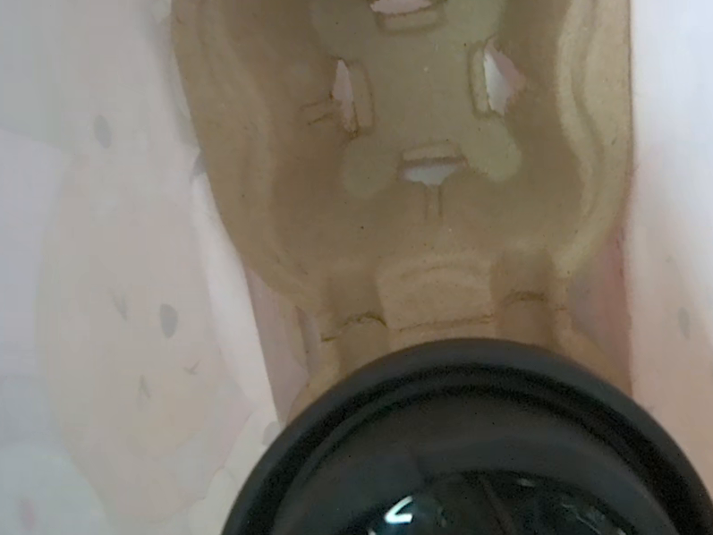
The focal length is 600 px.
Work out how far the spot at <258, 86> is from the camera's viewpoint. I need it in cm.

Somewhere near 17 cm.

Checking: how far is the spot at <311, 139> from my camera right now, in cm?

Roughly 18 cm.

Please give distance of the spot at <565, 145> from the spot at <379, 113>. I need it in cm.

Straight line: 5 cm.

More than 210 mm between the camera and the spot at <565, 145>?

no

